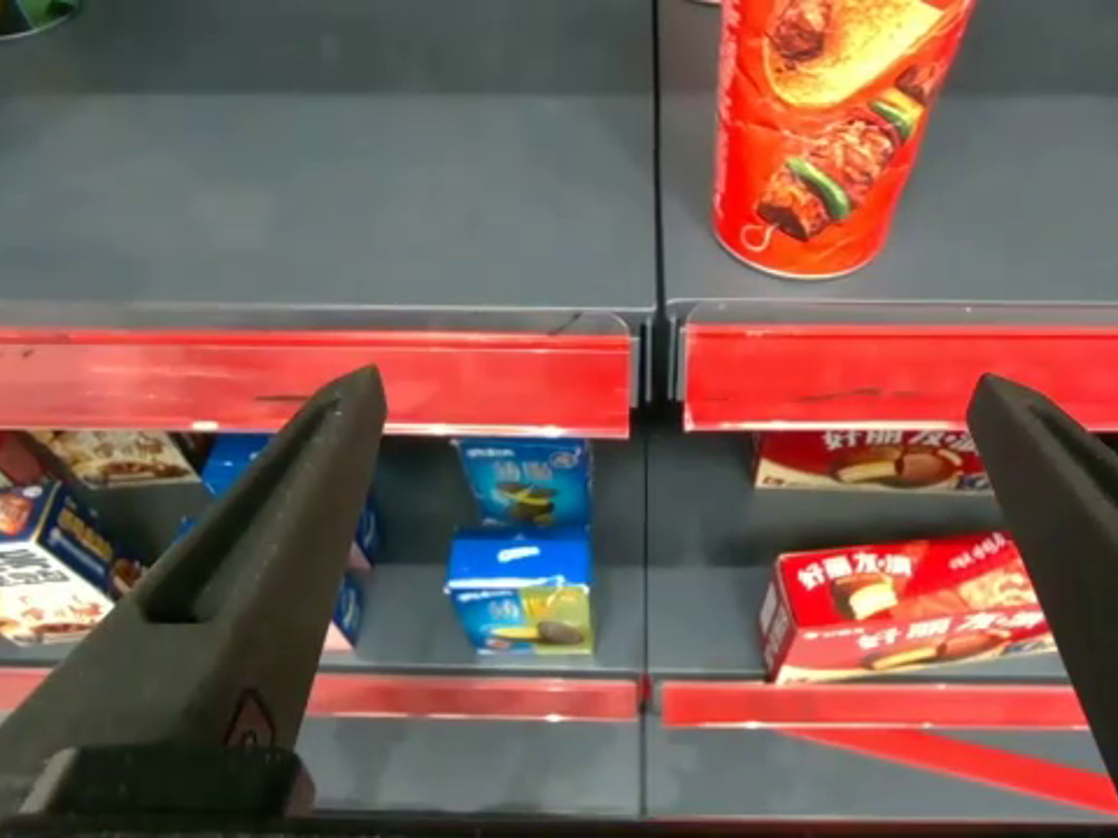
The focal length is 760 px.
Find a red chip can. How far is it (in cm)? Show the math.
Location: (832, 129)
Edge pixels: (716, 133), (920, 140)
Span in the image = sqrt((920 - 716)**2 + (140 - 133)**2) = 204 px
Physical span ~ 6.5 cm
Depth = focal length * physical span / span in the image = 760 * 6.5 / 204 = 24.2 cm
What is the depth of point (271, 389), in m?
0.286
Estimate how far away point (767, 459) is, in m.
0.685
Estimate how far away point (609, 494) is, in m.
0.706
